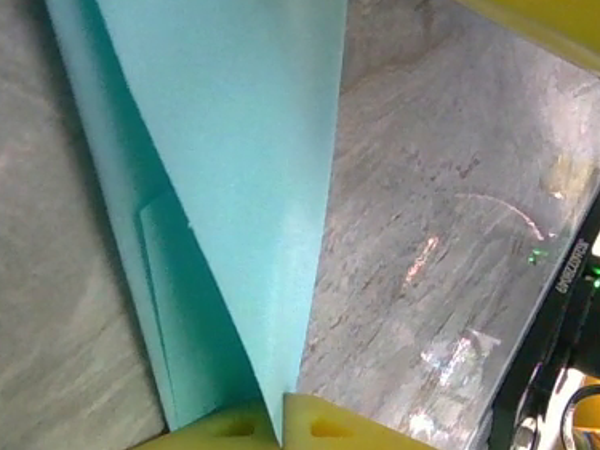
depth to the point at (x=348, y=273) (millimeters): 112
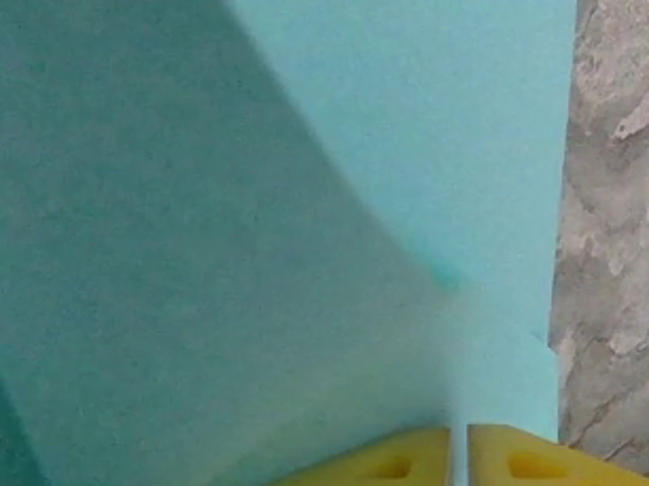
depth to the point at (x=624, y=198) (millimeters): 115
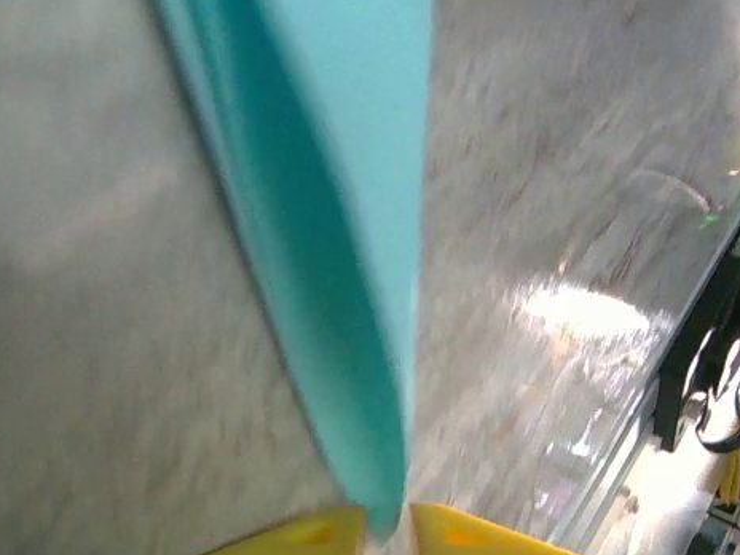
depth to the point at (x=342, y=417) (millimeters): 85
